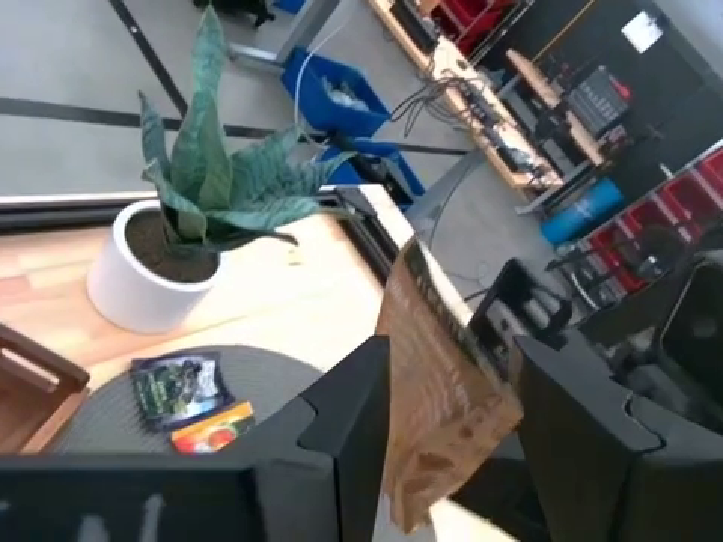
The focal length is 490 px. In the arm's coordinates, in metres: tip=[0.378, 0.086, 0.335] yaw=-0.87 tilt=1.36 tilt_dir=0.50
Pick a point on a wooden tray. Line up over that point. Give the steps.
Wooden tray: pixel (3, 390)
Spot straight below the gripper: (420, 383)
Offset right in the image ≈ -0.085 m
Offset up in the image ≈ 0.135 m
Image right, in the arm's axes = (cos(yaw), sin(yaw)) = (cos(-0.87), sin(-0.87)) = (0.645, -0.764)
Image up, in the arm's axes = (-sin(yaw), cos(yaw)) = (0.764, 0.645)
Move = offset right × image right + offset up × image up = -0.085 × (0.645, -0.764) + 0.135 × (0.764, 0.645) = (0.048, 0.152) m
Goal = tip + move = (0.378, 0.086) + (0.048, 0.152) = (0.426, 0.238) m
Length of the move = √(0.048² + 0.152²) = 0.159 m
Lined up before moving (within 0.02 m)? 0.159 ≥ 0.02, so no
